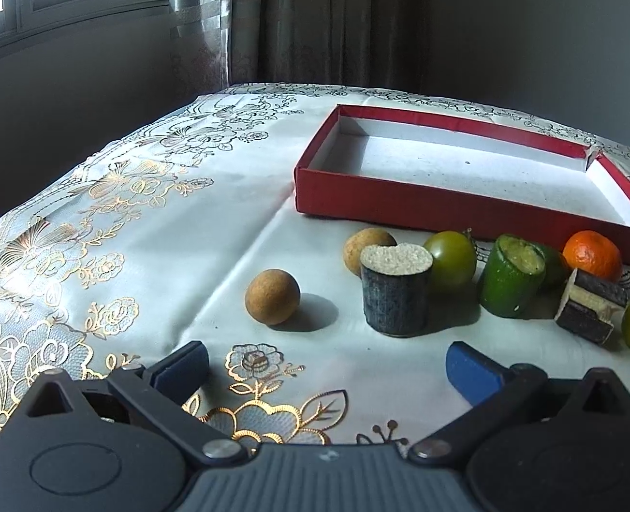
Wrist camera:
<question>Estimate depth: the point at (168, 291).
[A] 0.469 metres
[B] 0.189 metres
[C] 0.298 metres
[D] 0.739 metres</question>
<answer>[B] 0.189 metres</answer>
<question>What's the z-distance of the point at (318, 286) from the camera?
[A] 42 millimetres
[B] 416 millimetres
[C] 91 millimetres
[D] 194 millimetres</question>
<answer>[D] 194 millimetres</answer>
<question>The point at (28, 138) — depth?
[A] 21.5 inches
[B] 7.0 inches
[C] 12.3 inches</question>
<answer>[A] 21.5 inches</answer>
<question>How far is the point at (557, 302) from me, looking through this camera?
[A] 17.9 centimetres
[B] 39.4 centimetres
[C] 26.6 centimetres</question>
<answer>[A] 17.9 centimetres</answer>
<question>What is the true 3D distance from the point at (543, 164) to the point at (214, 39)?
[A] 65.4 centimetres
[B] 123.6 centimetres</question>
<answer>[A] 65.4 centimetres</answer>
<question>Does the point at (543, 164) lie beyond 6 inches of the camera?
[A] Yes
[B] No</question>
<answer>[A] Yes</answer>
